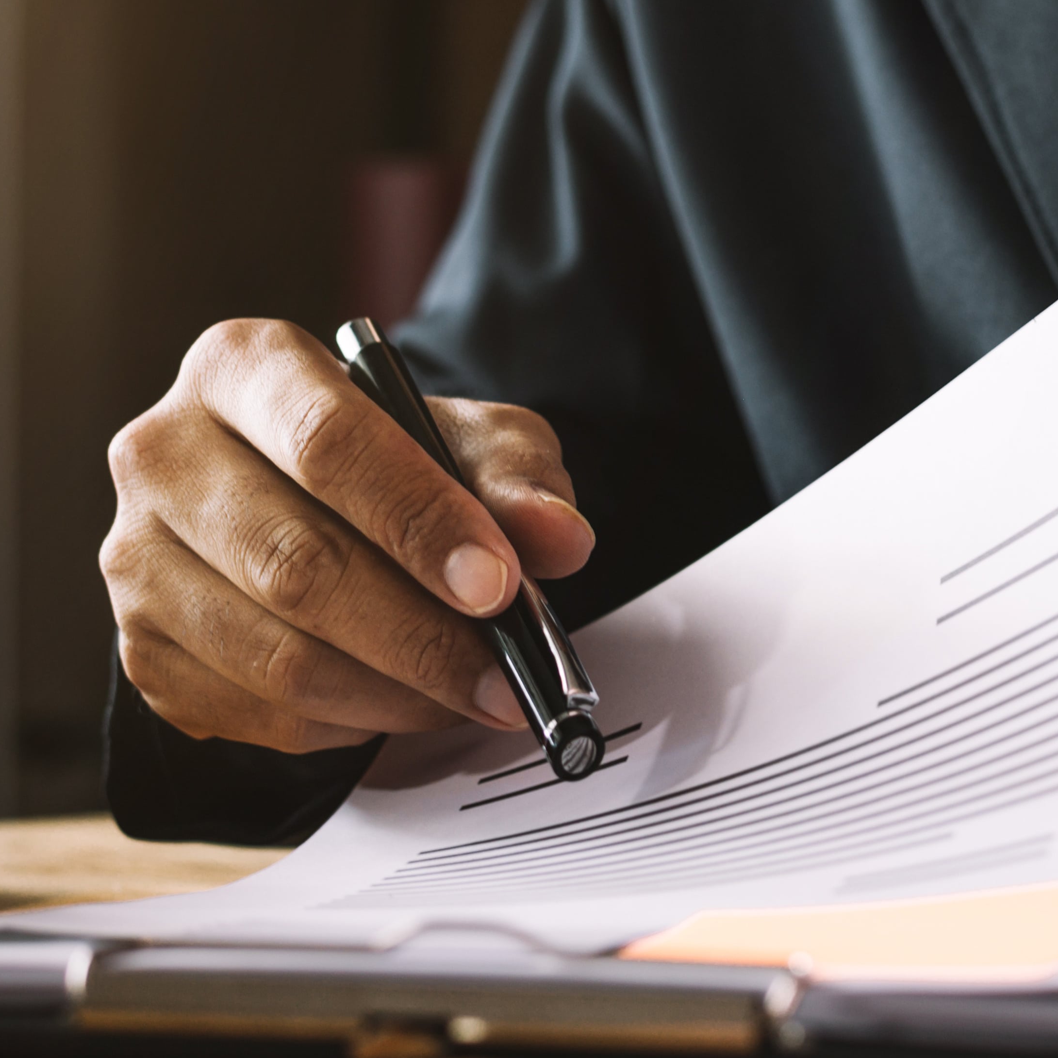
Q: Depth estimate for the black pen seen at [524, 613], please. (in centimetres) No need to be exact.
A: 78 cm.
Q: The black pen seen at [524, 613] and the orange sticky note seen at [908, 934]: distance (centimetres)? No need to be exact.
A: 22 cm.
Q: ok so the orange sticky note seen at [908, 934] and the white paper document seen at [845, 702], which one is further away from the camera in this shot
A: The white paper document.
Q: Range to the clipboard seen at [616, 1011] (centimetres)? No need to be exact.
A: 55 cm.
